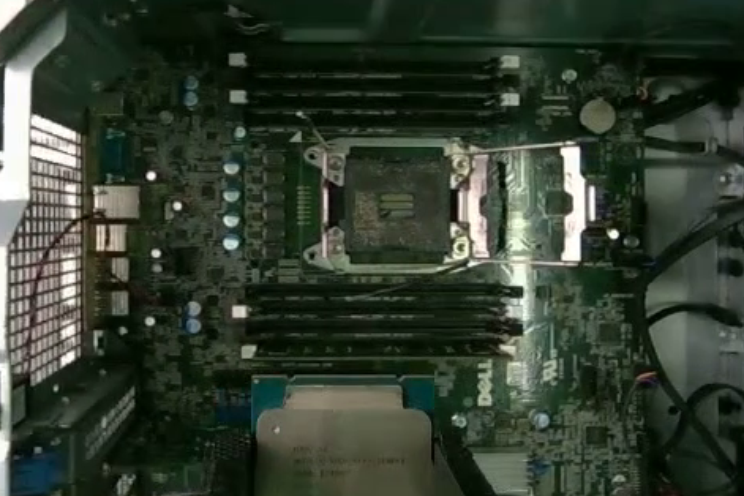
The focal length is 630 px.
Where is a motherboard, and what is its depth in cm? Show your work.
Pixel: (362, 215)
Opposite edges: (97, 287), (629, 287)
Apparent size = 629 - 97 = 532 px
Real size ≈ 29.6 cm
Depth = focal length * real size / apparent size = 630 * 29.6 / 532 = 35.1 cm
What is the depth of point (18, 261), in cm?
23.1
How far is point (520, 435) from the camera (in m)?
0.353
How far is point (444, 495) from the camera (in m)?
0.136
